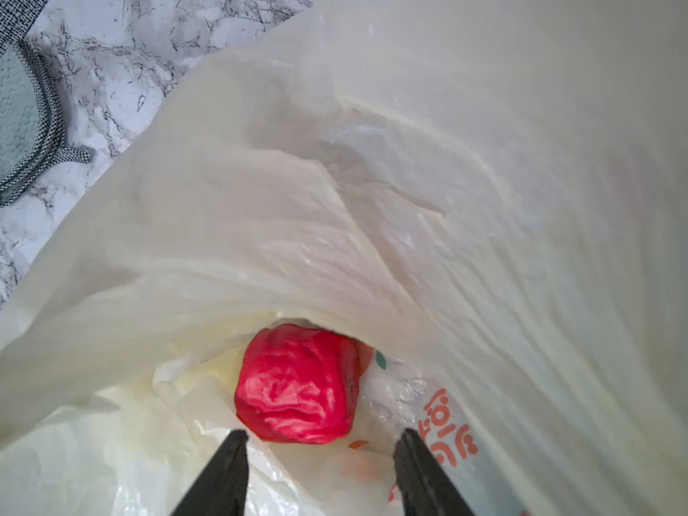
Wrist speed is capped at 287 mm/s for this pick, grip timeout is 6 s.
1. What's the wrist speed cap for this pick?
287 mm/s
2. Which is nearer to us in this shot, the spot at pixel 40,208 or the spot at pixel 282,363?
the spot at pixel 282,363
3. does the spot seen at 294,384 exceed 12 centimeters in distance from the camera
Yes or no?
yes
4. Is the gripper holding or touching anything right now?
Nothing, it looks empty
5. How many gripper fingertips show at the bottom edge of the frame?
Two dark fingertips are visible at the bottom edge.
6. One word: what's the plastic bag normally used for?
Carrying
